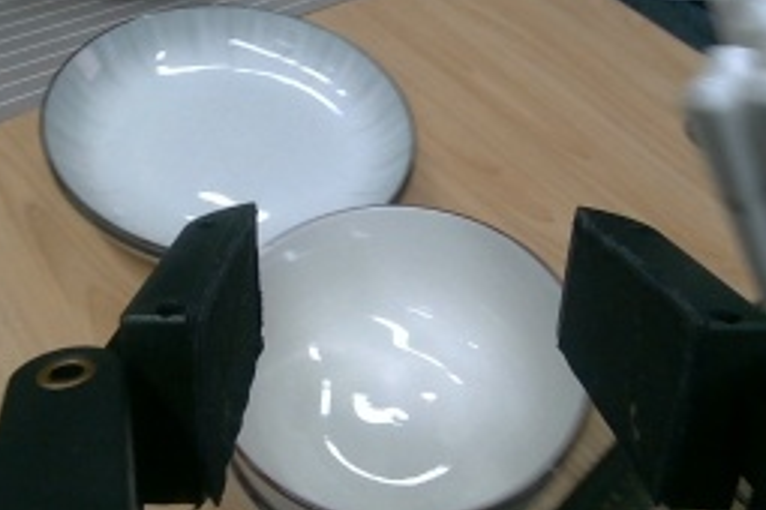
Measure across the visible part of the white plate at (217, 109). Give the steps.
Actual size ≈ 17.6 cm
Edge pixels: (46, 140), (406, 109)
Apparent size = sqrt((406 - 46)^2 + (140 - 109)^2) = 361 px
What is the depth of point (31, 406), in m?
0.062
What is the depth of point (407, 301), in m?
0.236
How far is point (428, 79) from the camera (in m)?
0.427
